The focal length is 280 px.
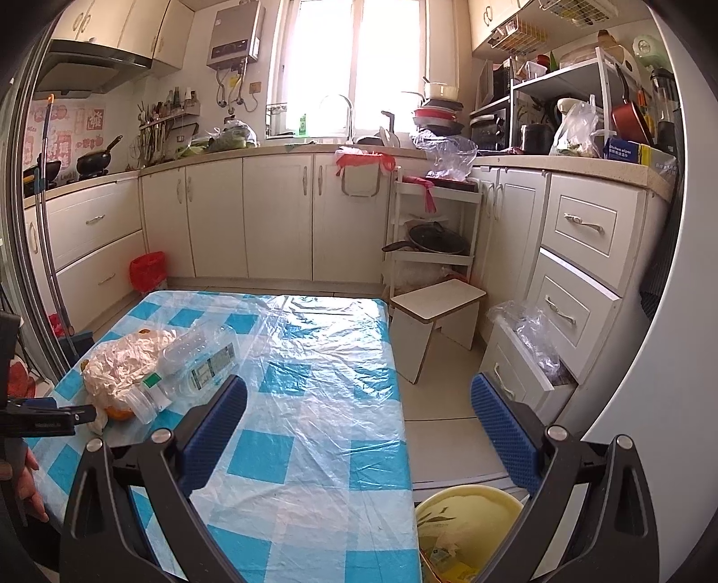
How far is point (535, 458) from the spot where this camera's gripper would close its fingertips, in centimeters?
8.7

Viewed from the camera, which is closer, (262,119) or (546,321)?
(546,321)

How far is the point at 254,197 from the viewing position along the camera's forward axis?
1257mm

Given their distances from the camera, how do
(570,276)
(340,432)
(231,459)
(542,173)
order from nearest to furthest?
(231,459) < (340,432) < (570,276) < (542,173)

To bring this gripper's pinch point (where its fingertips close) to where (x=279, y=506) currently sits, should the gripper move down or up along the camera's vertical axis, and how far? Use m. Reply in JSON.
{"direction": "down", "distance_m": 0.131}

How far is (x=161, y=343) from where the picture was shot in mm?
296

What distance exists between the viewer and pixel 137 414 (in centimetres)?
19.8

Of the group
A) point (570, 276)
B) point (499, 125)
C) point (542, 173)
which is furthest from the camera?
point (499, 125)

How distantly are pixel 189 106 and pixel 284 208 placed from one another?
1.263 m

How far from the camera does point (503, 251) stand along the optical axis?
2.867 ft

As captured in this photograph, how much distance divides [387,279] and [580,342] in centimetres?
90.4

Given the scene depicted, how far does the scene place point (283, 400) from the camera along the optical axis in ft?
0.942

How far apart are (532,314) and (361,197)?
3.029 ft

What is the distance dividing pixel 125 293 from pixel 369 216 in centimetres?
146.7

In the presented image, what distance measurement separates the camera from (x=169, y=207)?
4.111 ft

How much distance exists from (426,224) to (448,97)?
2.890ft

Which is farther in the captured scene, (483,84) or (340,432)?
(483,84)

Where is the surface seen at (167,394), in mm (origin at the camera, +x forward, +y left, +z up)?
(231, 205, -100)

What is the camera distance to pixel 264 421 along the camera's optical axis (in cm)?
25.6

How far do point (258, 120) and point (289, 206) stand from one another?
2.841ft

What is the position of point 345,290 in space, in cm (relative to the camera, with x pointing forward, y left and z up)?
(146.6, 7.4, 5.6)

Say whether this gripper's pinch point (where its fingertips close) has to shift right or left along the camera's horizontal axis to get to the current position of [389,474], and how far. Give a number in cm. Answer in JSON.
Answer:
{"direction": "right", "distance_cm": 2.5}

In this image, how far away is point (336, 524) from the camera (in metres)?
0.162

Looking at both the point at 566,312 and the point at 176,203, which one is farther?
the point at 176,203

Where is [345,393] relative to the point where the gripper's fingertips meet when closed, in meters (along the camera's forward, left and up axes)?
(0.172, 0.016, -0.069)

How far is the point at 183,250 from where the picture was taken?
1.370 metres

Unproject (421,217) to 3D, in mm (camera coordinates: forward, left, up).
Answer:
(1192, -280, 377)
